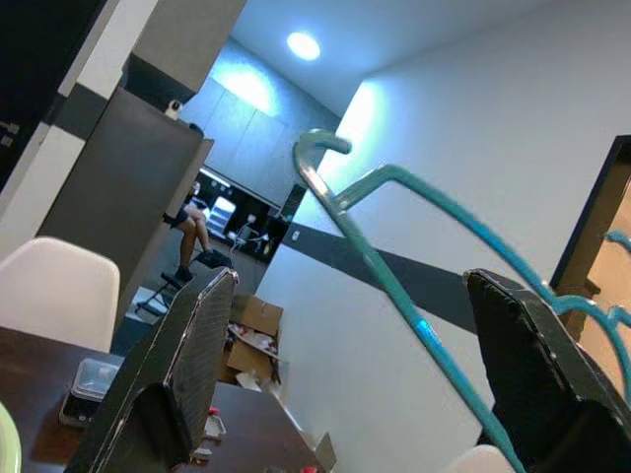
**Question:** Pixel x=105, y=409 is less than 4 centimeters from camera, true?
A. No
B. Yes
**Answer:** A

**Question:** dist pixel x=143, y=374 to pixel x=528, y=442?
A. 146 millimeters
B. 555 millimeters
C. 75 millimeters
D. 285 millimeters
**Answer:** C

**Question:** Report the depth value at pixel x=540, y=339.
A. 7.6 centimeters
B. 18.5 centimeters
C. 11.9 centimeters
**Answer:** A

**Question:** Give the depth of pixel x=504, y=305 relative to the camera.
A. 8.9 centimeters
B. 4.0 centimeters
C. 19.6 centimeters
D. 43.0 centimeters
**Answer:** A

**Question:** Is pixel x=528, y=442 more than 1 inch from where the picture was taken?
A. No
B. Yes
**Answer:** B

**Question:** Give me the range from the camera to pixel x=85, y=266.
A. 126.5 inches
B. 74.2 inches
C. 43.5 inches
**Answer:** C

